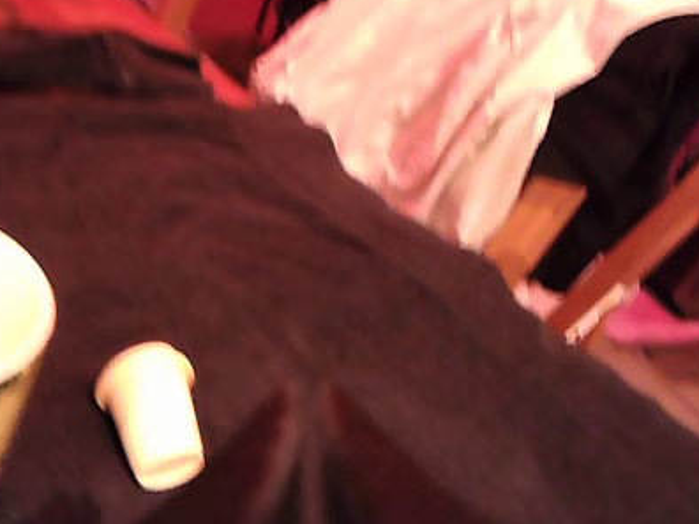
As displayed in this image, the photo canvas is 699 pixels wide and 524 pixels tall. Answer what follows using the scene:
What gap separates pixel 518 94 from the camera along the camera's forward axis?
598mm

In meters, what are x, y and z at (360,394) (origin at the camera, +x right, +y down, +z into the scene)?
(0.005, 0.059, 0.360)

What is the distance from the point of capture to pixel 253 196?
0.468 meters

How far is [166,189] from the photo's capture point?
1.454ft

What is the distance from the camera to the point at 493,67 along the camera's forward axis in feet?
2.034

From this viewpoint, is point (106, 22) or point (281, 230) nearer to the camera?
point (281, 230)

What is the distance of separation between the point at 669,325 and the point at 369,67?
5.765 feet

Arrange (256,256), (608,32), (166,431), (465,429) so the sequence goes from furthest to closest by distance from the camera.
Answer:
1. (608,32)
2. (256,256)
3. (465,429)
4. (166,431)

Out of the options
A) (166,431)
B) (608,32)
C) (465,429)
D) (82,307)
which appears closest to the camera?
(166,431)

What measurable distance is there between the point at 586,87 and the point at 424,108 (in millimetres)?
156

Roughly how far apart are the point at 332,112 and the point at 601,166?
26.4cm

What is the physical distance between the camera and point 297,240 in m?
0.443

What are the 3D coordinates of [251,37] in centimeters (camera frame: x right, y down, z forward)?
(-35.6, -82.0, 286.2)

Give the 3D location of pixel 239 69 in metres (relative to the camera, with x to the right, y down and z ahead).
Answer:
(-0.359, -0.630, 2.561)

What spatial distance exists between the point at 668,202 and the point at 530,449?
0.631 metres

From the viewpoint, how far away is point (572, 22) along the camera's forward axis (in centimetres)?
58.7

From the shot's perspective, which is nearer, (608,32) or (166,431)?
(166,431)

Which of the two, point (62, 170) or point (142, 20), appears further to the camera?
point (142, 20)

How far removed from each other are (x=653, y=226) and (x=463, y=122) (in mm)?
401

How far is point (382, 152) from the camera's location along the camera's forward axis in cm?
73.3

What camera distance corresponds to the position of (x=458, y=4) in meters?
0.683

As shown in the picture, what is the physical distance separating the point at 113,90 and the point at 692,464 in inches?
15.73

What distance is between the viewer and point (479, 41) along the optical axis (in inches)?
25.41
